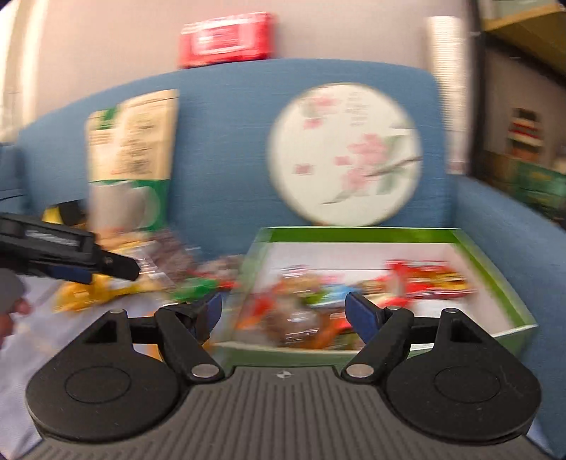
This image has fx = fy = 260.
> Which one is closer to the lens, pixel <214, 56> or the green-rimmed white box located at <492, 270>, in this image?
the green-rimmed white box located at <492, 270>
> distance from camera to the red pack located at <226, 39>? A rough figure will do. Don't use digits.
thirty-six centimetres
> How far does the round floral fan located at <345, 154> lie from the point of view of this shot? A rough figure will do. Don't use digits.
thirty-four centimetres
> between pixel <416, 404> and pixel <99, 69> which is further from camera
pixel <99, 69>
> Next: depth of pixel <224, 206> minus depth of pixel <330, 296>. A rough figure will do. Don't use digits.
fifteen centimetres
